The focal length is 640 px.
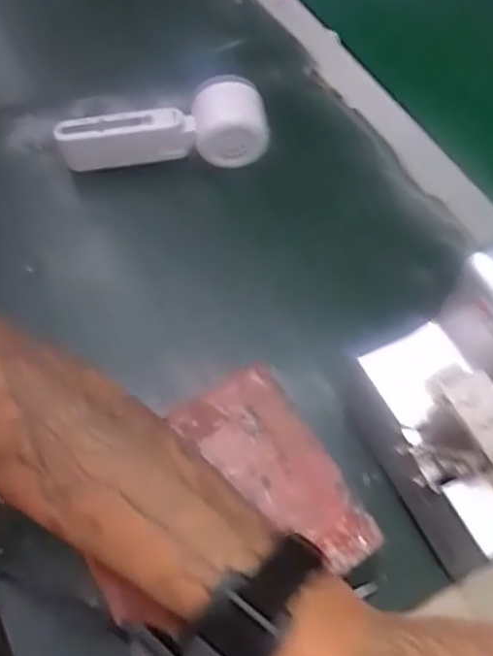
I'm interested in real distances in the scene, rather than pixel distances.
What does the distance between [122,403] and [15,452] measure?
5.2cm

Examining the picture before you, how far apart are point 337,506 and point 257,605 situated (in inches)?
4.35

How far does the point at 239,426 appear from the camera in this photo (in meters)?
0.387

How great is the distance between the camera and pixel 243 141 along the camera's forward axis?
490mm

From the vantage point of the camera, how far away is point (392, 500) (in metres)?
0.396

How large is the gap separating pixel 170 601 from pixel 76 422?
0.089 metres

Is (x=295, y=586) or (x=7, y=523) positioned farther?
(x=7, y=523)

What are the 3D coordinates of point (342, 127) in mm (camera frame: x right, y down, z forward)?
(77, -162, 505)

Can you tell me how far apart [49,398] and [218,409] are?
4.65 inches

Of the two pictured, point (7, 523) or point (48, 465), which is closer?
point (48, 465)

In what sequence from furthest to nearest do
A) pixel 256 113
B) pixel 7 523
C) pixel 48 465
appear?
pixel 256 113
pixel 7 523
pixel 48 465

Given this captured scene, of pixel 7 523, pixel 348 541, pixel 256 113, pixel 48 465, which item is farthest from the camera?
pixel 256 113

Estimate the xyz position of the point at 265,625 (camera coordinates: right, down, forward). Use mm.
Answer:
(8, 118, 261)

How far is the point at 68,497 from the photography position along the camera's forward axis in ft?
0.962

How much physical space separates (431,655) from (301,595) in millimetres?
55

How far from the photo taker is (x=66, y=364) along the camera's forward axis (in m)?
0.317

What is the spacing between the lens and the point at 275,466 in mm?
375

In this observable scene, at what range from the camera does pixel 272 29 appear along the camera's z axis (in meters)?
0.550

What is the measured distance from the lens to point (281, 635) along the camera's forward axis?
26.0 centimetres

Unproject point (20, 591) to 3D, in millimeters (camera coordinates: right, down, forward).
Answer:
(-127, 148, 374)

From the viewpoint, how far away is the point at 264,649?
0.858 feet

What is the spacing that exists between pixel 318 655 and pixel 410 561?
144 mm
